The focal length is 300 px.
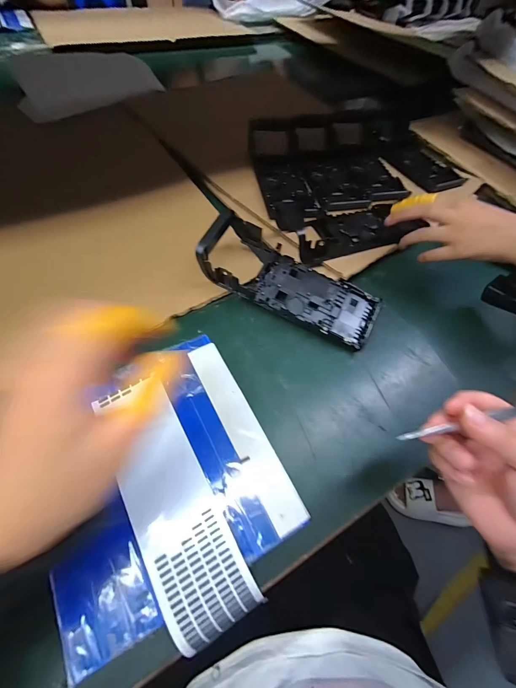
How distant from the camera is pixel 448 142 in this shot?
1.902 ft

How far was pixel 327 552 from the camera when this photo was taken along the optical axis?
1.215ft

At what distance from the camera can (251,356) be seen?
32.8 centimetres

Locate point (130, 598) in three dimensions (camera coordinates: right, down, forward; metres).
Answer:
(-0.093, 0.186, 0.216)

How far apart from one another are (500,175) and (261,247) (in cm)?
48.3

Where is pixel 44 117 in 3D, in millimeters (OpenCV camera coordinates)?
(-381, -404, 529)

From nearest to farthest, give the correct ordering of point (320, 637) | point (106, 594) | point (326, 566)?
1. point (106, 594)
2. point (320, 637)
3. point (326, 566)

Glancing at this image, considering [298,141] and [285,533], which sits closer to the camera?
[285,533]

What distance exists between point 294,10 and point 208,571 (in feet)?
5.000

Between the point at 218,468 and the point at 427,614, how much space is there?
0.375 meters

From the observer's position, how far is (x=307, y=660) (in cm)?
27.8

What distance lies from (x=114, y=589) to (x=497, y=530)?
0.895ft

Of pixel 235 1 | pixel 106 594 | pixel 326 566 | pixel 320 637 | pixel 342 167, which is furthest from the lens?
pixel 235 1

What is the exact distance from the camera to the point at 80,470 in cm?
12.9

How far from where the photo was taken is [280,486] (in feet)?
0.861

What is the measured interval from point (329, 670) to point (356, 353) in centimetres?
30.4

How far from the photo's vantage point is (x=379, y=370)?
13.18 inches

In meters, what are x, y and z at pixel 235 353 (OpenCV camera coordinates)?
(-0.025, 0.010, 0.327)

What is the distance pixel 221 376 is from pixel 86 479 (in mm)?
185

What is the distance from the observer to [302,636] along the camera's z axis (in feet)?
0.956

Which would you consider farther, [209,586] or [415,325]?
[415,325]

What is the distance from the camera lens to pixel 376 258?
0.388m

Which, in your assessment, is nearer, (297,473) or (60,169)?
(297,473)
